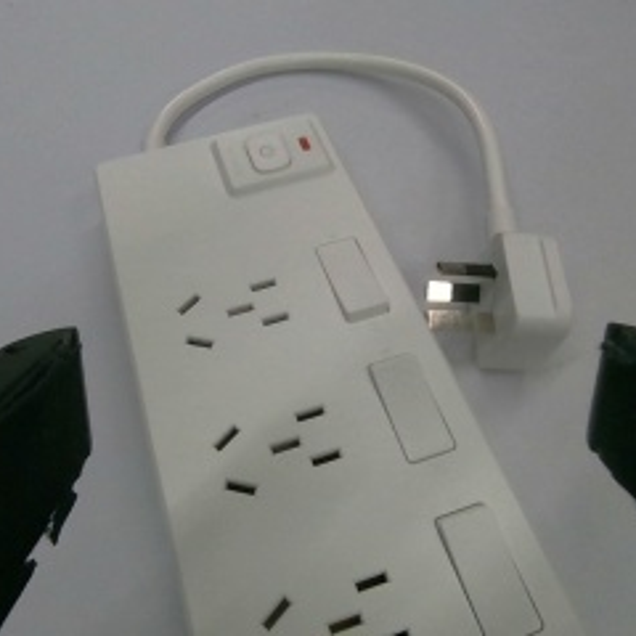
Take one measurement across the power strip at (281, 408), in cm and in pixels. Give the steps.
True size ≈ 8.4 cm
Edge pixels: (152, 436), (450, 372)
Size in pixels = √((450 − 152)² + (436 − 372)²) = 305 px
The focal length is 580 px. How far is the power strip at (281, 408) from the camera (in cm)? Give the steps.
Distance from the camera = focal length × true size ÷ size in pixels = 580 × 8.4 ÷ 305 = 16.0 cm
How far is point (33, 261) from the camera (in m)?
0.215
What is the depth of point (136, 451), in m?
0.178
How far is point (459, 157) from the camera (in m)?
0.239
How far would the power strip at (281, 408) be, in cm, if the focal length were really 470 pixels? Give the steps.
Distance from the camera = focal length × true size ÷ size in pixels = 470 × 8.4 ÷ 305 = 12.9 cm
